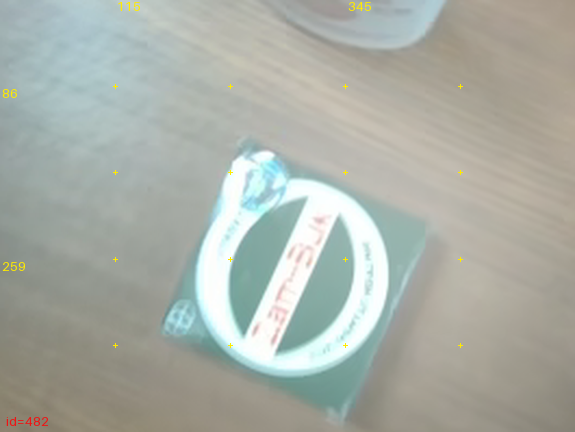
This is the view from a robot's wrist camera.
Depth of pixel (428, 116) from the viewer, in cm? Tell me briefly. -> Approximately 23.2 centimeters.
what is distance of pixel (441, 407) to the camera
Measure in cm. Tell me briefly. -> Somewhere near 22.7 centimeters.
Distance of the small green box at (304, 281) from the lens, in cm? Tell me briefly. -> About 20.6 centimeters.
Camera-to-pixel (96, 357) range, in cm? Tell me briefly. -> Estimated at 23.4 centimeters.
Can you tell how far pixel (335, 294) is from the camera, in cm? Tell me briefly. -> Approximately 20.5 centimeters.
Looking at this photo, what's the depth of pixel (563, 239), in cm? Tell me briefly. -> Its depth is about 22.7 centimeters.
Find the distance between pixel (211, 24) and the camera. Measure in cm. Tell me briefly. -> About 23.7 centimeters from the camera.
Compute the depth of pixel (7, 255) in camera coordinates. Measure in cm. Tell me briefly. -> I'd estimate 23.7 centimeters.
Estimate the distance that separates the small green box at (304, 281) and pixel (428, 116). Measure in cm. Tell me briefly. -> Roughly 7.0 centimeters.
